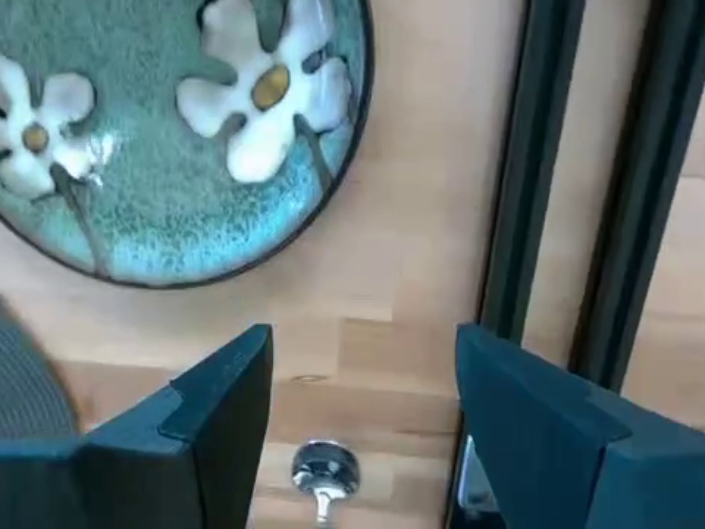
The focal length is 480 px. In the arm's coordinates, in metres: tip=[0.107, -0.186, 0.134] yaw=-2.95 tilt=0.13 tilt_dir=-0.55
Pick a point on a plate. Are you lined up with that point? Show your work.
Plate: pixel (143, 132)
Going straight down, the gripper lands at: (373, 226)
Offset right in the picture ≈ -0.118 m
Offset up in the picture ≈ 0.046 m
Picture right, in the arm's axes = (cos(yaw), sin(yaw)) = (cos(-2.95), sin(-2.95)) = (-0.982, -0.190)
Picture up, in the arm's axes = (-sin(yaw), cos(yaw)) = (0.190, -0.982)
Move = offset right × picture right + offset up × picture up = -0.118 × (-0.982, -0.190) + 0.046 × (0.190, -0.982) = (0.125, -0.023) m
Target = tip + move = (0.107, -0.186) + (0.125, -0.023) = (0.232, -0.209) m
Length of the move = √(0.125² + (-0.023)²) = 0.127 m
Lined up (within 0.02 m)? 0.127 ≥ 0.02, so no
